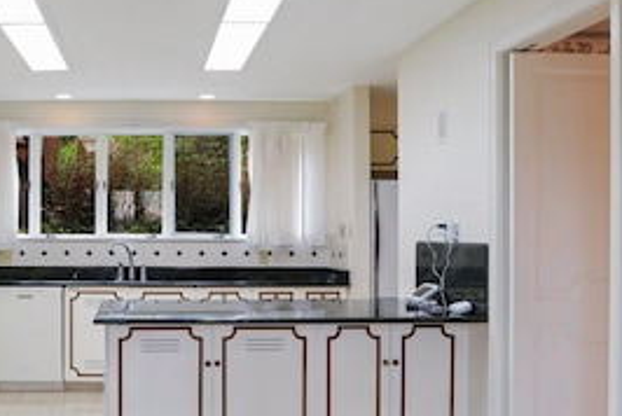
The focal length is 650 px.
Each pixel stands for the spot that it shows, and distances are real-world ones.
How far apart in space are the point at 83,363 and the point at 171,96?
2368 mm

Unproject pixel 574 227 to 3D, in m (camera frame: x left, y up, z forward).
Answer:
(-1.13, -0.10, 3.37)

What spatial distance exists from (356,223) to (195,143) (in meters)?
1.63

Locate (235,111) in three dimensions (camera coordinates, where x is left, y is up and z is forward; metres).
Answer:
(0.71, 0.86, 5.88)

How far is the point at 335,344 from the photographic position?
11.3 feet

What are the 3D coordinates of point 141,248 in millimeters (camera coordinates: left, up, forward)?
(1532, -369, 5680)

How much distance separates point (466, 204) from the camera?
3684 mm

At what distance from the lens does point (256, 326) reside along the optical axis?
3323 mm

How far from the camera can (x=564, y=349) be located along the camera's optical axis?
11.0 ft

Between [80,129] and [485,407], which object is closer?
[485,407]

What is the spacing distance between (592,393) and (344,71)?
2636mm

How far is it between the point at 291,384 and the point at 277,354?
173mm

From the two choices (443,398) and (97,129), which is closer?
(443,398)

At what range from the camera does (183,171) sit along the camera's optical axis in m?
5.88

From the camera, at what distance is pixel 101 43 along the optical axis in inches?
151

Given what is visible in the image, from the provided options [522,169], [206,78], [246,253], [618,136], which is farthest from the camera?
[246,253]

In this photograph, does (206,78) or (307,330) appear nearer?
(307,330)

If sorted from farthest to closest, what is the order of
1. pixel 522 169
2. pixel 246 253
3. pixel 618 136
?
1. pixel 246 253
2. pixel 522 169
3. pixel 618 136

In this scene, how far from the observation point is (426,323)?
3.53 metres

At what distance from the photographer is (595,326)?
341 cm

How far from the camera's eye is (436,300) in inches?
152

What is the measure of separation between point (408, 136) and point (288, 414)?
198 cm

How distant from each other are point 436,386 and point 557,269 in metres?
0.82
